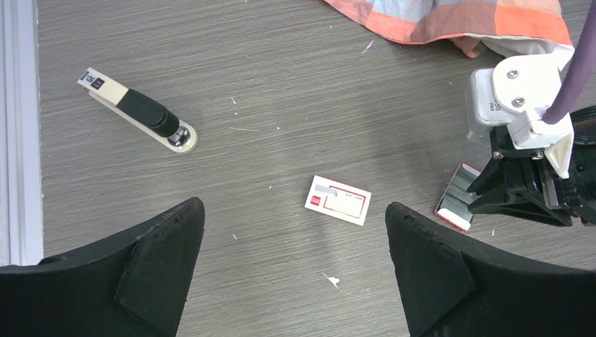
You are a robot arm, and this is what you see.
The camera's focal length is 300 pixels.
Do you know how wide the small white-and-red box is? Roughly is fine. Answer: Maybe 4 centimeters.
longest dimension the small white-and-red box
Roughly is fine. Answer: 7 centimeters.
If I'm looking through this camera, how far away is the cream-and-black stapler? Roughly is fine. Answer: Its depth is about 31 centimeters.
